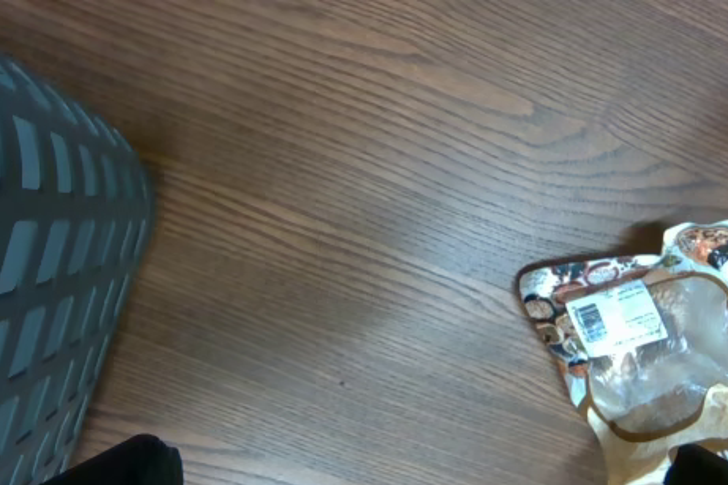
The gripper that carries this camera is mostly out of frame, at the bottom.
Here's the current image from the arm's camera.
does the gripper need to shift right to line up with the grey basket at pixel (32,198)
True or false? False.
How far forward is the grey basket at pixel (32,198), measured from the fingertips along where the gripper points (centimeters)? Only counting the approach direction, the grey basket at pixel (32,198) is forward of the fingertip plane by 8.7 cm.
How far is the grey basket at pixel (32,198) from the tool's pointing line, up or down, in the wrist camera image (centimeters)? The up/down offset of the grey basket at pixel (32,198) from the tool axis, in the gripper's frame, is 2.6 cm up.
